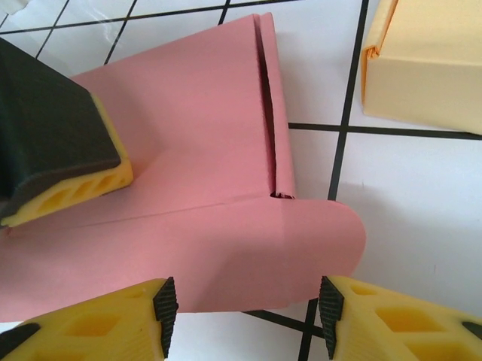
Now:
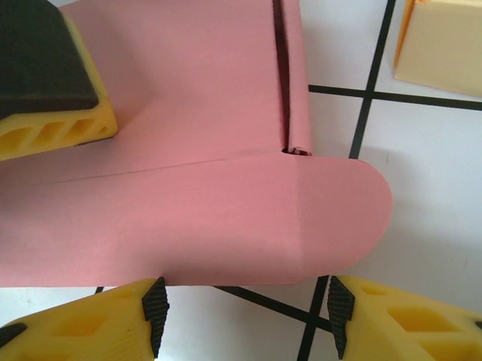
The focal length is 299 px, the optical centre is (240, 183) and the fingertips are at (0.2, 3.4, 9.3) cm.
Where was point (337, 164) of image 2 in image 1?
[317, 206]
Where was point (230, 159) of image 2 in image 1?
[227, 204]
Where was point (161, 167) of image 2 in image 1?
[169, 211]
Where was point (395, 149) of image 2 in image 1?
[369, 182]
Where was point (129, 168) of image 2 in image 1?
[143, 212]
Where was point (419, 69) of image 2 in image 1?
[383, 106]
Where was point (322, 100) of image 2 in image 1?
[303, 136]
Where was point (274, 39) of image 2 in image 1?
[257, 90]
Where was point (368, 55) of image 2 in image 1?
[341, 93]
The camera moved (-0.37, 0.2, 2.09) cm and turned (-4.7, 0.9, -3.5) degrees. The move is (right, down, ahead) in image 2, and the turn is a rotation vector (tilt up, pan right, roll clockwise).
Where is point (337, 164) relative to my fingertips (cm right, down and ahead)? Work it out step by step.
Same point in image 1: (317, 206)
Lens distortion: small
Corrected for the turn = (317, 206) rotated by (4.7, -0.9, 3.5) degrees = (311, 186)
Shift in x = 311 - 337 = -26 px
Pixels from centre = 311 - 240 = 71 px
Depth = (focal length · move right - pixels from centre · move ahead) / shift = (299 · (-0.37) - 71 · 2.09) / (-26) = (-110.63 - 148.39) / (-26) = -259.02 / (-26) = 10.0 cm
Right of the camera = (x - centre x) · depth / focal length = (337 - 240) · 10.0 / 299 = 3.2 cm
Down from the camera = (y - centre y) · depth / focal length = (164 - 183) · 10.0 / 299 = -0.6 cm
Offset = (right, down, depth) - fingertips = (3.2, -0.6, 10.0) - (0.2, 3.4, 9.3) = (3.0, -4.0, 0.7) cm
Would the fingertips close on that exact spot? no
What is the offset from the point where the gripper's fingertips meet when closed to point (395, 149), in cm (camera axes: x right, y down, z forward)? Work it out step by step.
Same point in image 1: (369, 182)
Lens distortion: small
Corrected for the turn = (369, 182) rotated by (4.7, -0.9, 3.5) degrees = (364, 165)
Shift in x = 364 - 395 = -31 px
Pixels from centre = 364 - 240 = 124 px
Depth = (focal length · move right - pixels from centre · move ahead) / shift = (299 · (-0.37) - 124 · 2.09) / (-31) = (-110.63 - 259.16) / (-31) = -369.79 / (-31) = 11.9 cm
Right of the camera = (x - centre x) · depth / focal length = (395 - 240) · 11.9 / 299 = 6.2 cm
Down from the camera = (y - centre y) · depth / focal length = (149 - 183) · 11.9 / 299 = -1.4 cm
Offset = (right, down, depth) - fingertips = (6.2, -1.4, 11.9) - (0.2, 3.4, 9.3) = (6.0, -4.8, 2.6) cm
Would the fingertips close on that exact spot? no
